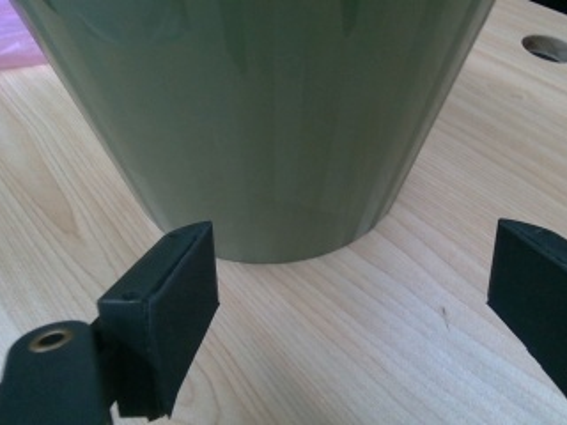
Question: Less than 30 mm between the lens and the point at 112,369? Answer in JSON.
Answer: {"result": false}

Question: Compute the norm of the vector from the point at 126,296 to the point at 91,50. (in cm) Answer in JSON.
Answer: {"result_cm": 7.8}

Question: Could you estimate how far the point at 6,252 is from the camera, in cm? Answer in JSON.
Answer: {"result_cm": 19.6}

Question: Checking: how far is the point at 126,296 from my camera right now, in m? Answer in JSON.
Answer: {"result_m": 0.068}

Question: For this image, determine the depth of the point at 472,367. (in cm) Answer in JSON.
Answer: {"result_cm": 15.9}

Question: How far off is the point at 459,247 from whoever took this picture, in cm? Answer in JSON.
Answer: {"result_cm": 19.7}

